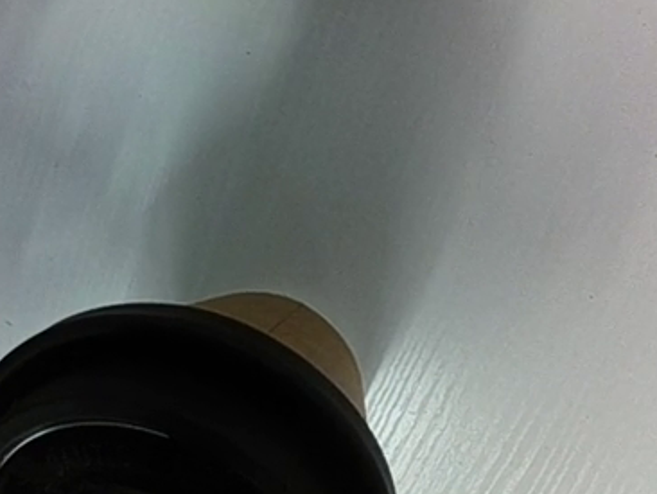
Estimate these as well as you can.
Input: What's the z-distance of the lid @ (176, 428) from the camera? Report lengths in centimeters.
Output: ~8.8cm
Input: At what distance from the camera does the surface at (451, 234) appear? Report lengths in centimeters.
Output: ~18.4cm
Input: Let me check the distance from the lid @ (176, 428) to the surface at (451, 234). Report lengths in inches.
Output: ~4.6in
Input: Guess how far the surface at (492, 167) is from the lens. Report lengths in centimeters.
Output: ~18.0cm
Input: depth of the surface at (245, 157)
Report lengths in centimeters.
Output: ~19.0cm
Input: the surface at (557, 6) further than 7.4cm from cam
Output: yes
